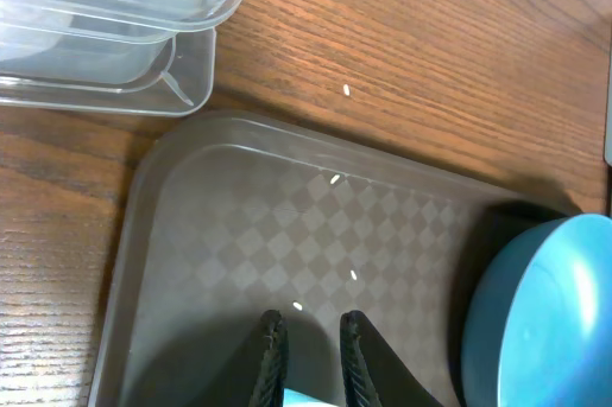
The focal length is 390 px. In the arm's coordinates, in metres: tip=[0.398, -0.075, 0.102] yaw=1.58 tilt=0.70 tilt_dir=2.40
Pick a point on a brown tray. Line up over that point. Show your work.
Brown tray: pixel (282, 216)
Where the gripper would land: (199, 268)
Error right in the image ≈ 0.043 m
Error up in the image ≈ 0.026 m
Image right, in the arm's axes = (cos(yaw), sin(yaw)) = (cos(1.58), sin(1.58)) = (-0.009, 1.000)
Image up, in the arm's axes = (-sin(yaw), cos(yaw)) = (-1.000, -0.009)
Move = error right × image right + error up × image up = 0.043 × (-0.009, 1.000) + 0.026 × (-1.000, -0.009) = (-0.026, 0.043) m
Target = tip + move = (0.398, -0.075) + (-0.026, 0.043) = (0.372, -0.032) m
Length of the move = √((-0.026)² + 0.043²) = 0.050 m
Lined up to begin with (within 0.02 m)? 0.050 ≥ 0.02, so no
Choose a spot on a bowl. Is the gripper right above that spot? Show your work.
Bowl: pixel (557, 351)
Where the gripper would land: (199, 268)
Error right in the image ≈ 0.305 m
Error up in the image ≈ -0.094 m
Image right, in the arm's axes = (cos(yaw), sin(yaw)) = (cos(1.58), sin(1.58)) = (-0.009, 1.000)
Image up, in the arm's axes = (-sin(yaw), cos(yaw)) = (-1.000, -0.009)
Move = error right × image right + error up × image up = 0.305 × (-0.009, 1.000) + (-0.094) × (-1.000, -0.009) = (0.091, 0.306) m
Target = tip + move = (0.398, -0.075) + (0.091, 0.306) = (0.489, 0.231) m
Length of the move = √(0.091² + 0.306²) = 0.319 m
Lined up (within 0.02 m)? 0.319 ≥ 0.02, so no
